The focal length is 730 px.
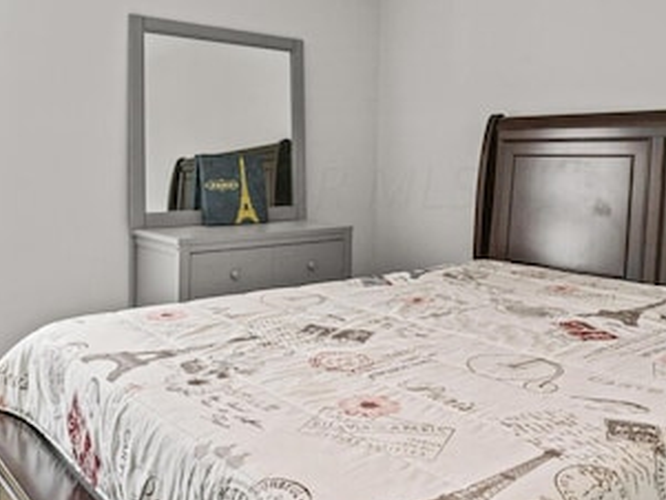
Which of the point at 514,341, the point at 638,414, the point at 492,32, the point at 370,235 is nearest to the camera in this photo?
the point at 638,414

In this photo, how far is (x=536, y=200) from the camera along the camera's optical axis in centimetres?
329

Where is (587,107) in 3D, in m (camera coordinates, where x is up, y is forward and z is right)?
(0.65, 3.23, 1.15)

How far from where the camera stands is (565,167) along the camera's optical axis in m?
3.19

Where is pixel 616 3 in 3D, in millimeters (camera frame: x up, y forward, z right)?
(1077, 3072, 1236)

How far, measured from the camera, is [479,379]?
161 cm

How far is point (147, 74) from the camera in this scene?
3319mm

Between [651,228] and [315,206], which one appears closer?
[651,228]

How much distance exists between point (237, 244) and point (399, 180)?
1.32m

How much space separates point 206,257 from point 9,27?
4.08 ft

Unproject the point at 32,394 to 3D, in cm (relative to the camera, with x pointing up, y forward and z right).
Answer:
(-37, 190, -77)

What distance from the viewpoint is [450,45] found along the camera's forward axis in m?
3.82

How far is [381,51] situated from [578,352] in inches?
111

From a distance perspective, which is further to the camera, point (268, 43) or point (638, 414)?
point (268, 43)

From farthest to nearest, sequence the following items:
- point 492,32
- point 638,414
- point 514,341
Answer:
1. point 492,32
2. point 514,341
3. point 638,414

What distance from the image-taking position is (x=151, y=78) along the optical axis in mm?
3336

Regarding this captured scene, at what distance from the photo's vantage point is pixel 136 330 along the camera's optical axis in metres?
1.96

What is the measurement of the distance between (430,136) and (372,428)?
2861 mm

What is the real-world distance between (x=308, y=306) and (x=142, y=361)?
26.7 inches

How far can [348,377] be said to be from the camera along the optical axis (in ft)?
5.29

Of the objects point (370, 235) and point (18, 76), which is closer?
point (18, 76)

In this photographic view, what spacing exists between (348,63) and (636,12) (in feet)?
5.38

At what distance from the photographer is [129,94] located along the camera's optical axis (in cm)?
326
